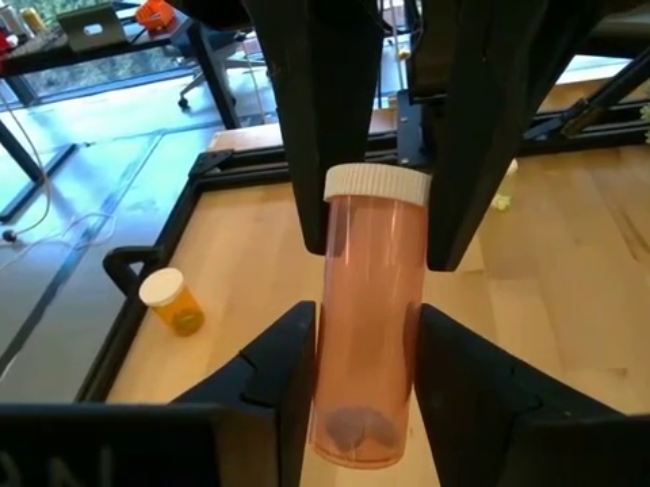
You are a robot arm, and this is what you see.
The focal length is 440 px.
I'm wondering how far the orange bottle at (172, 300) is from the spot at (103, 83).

approx. 3.4 meters

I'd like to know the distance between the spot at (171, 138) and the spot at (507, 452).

approx. 2.8 meters

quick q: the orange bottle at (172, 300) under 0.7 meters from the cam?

yep

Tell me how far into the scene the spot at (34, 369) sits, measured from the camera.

approx. 1.5 meters

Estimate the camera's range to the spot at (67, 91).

approx. 3.3 meters

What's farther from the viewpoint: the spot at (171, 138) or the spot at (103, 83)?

the spot at (103, 83)

